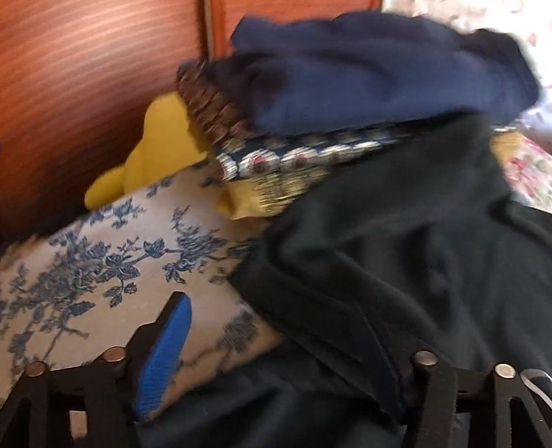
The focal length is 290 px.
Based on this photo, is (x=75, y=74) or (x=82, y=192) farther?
(x=82, y=192)

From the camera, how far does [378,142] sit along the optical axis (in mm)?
136

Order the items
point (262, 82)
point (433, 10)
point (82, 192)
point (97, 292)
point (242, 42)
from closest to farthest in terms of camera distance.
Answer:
point (262, 82) → point (97, 292) → point (242, 42) → point (82, 192) → point (433, 10)

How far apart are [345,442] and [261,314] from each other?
76 millimetres

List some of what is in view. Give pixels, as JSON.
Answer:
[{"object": "black T-shirt", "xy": [444, 268]}]

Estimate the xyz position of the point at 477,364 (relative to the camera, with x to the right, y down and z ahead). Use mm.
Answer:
(105, 73, 112)

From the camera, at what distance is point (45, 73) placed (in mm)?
400

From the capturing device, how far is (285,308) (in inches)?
5.41

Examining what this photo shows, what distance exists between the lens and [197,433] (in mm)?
97

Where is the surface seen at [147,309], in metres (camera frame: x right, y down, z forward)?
(-0.071, 0.047, 0.145)

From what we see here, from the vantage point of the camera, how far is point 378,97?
117 mm

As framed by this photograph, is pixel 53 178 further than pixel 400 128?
Yes

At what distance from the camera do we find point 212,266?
0.165 meters

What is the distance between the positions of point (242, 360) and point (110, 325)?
76mm

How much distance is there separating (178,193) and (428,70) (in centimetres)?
18.2

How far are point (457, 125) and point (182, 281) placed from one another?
176 mm

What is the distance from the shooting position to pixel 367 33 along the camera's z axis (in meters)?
0.157

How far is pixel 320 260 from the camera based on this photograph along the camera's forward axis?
142 mm
